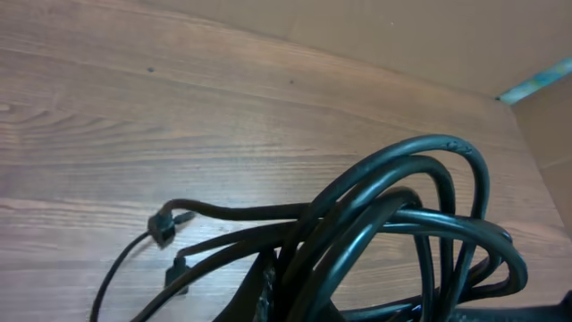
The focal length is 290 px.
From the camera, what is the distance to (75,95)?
0.407 m

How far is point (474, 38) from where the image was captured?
64.7cm

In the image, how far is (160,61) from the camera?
0.483 meters

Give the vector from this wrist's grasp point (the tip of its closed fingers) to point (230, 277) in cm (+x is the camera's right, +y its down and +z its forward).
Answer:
(-7.5, 12.1, 29.1)

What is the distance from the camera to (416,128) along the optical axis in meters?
0.663

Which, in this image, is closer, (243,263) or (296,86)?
(243,263)

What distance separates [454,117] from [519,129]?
0.891 ft

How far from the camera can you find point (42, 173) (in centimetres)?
35.4

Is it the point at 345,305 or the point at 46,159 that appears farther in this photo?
the point at 345,305

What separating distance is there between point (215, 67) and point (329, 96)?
0.758 ft

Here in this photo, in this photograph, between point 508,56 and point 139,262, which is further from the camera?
point 508,56

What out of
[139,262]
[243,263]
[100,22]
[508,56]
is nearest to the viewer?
[139,262]

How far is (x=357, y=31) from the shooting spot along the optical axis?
0.614 metres

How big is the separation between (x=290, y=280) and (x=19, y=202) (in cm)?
40.2

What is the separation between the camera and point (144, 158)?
0.407 metres

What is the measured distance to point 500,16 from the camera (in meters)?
0.600

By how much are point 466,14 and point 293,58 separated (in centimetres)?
36.8

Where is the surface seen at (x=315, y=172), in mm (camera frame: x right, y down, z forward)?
(49, 19, 507)

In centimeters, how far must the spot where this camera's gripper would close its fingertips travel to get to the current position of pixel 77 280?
34.4

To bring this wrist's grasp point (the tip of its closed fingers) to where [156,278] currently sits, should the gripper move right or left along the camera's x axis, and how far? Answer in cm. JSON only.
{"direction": "left", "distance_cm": 15.9}

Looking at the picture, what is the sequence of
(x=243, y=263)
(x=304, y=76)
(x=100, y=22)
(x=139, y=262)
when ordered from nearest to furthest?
(x=139, y=262) < (x=243, y=263) < (x=100, y=22) < (x=304, y=76)

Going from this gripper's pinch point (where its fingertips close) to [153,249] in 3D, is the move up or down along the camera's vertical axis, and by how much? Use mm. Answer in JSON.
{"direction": "down", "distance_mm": 77}

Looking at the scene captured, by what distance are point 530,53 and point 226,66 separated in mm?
729

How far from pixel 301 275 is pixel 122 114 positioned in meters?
0.434

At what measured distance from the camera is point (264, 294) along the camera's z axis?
6.5 centimetres

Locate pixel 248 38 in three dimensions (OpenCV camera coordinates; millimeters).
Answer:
(-78, -247, 580)

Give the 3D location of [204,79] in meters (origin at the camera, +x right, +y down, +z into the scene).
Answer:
(-0.143, -0.142, 0.501)
